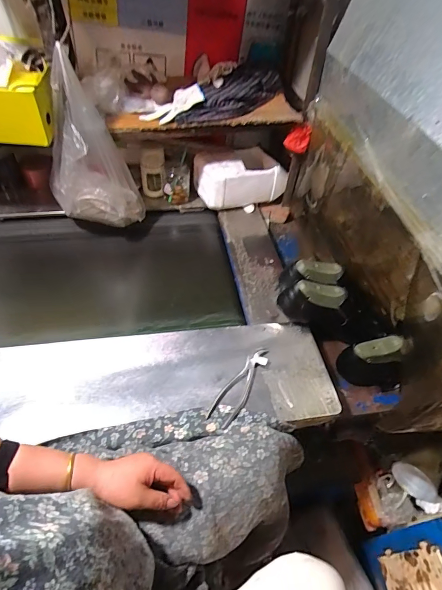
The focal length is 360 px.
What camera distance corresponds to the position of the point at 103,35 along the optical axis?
885 millimetres

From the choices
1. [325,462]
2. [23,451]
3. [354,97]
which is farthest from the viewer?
[325,462]

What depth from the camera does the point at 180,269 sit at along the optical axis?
987 mm

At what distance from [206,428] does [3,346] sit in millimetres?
440

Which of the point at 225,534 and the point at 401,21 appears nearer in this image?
the point at 225,534

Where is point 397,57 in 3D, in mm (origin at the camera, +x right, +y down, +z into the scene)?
(312, -418, 628)

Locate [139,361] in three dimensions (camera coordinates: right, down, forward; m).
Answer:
(-0.164, 0.134, 0.719)

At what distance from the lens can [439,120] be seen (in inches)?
21.19

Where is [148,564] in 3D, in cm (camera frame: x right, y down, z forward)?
(-8.1, 30.4, 40.1)

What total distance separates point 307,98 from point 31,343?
0.87 metres

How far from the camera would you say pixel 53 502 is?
0.35 metres

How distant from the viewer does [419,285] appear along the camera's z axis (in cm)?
70.6

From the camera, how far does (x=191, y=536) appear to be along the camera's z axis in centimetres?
52.7

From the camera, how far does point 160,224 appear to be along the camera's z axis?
3.518 feet

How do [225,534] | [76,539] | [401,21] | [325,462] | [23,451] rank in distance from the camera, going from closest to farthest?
1. [76,539]
2. [23,451]
3. [225,534]
4. [401,21]
5. [325,462]

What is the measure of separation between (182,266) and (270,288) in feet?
0.86

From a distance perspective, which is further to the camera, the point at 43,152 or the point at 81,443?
the point at 43,152

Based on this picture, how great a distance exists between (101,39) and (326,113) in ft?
1.95

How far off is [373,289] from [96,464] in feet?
2.58

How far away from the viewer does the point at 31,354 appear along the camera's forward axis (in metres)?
0.71

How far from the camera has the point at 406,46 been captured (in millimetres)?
614

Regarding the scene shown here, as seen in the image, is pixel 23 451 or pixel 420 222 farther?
pixel 420 222

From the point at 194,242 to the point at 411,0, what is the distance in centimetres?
68.4
